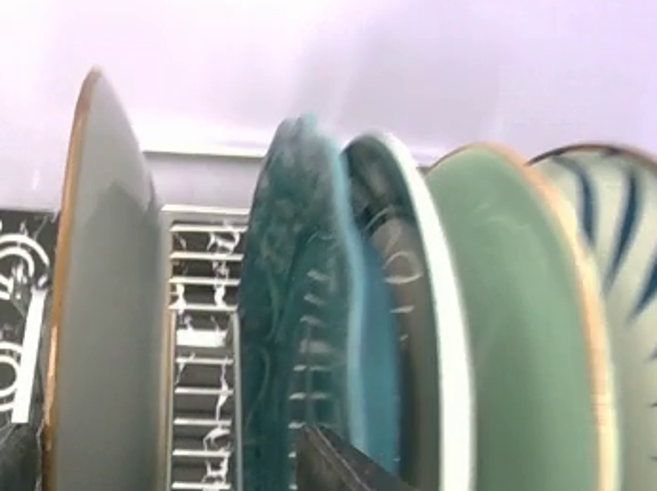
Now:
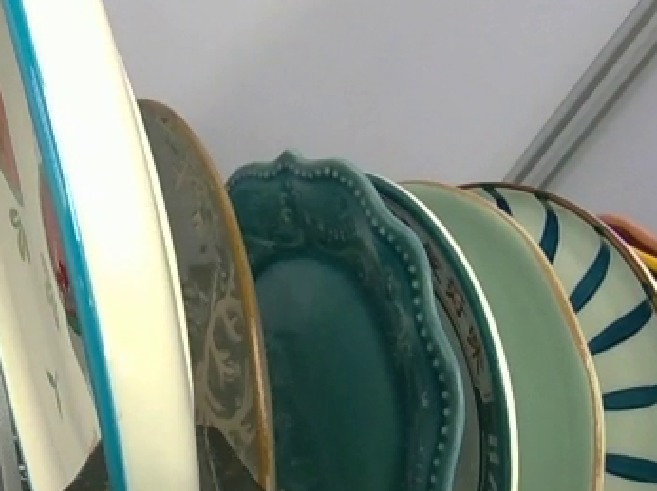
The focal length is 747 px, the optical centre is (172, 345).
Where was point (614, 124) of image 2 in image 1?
out of view
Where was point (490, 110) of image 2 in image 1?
out of view
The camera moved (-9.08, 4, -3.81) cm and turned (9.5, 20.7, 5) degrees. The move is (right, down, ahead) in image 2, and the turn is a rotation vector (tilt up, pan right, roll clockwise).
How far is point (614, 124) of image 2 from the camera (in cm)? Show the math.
Match in image 1: out of view, so can't triangulate
Depth ≈ 61.4 cm
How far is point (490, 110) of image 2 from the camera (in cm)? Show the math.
Match in image 1: out of view, so can't triangulate
Depth ≈ 62.3 cm
